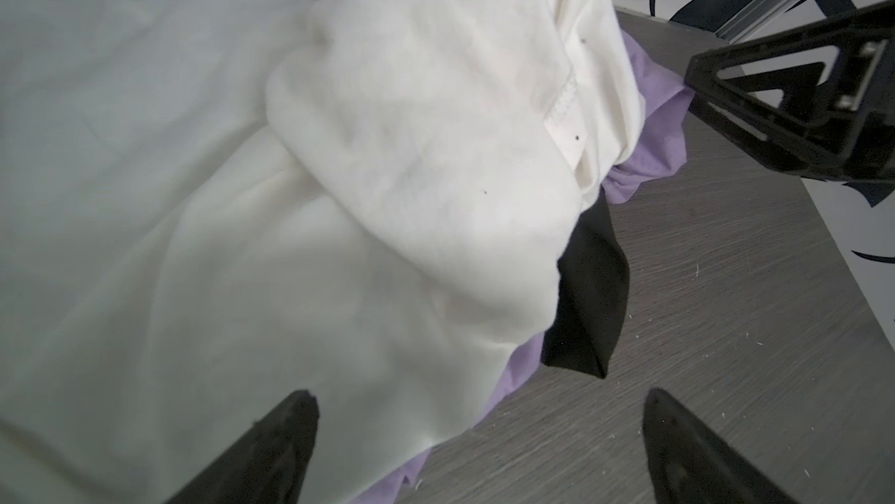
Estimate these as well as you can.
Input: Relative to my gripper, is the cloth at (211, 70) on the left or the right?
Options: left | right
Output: left
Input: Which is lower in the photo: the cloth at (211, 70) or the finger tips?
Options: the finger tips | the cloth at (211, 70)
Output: the finger tips
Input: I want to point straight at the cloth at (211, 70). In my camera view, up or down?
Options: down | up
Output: up
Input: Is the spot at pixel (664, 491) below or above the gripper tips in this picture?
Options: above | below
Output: below
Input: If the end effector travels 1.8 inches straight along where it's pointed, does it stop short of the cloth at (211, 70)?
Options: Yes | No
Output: Yes
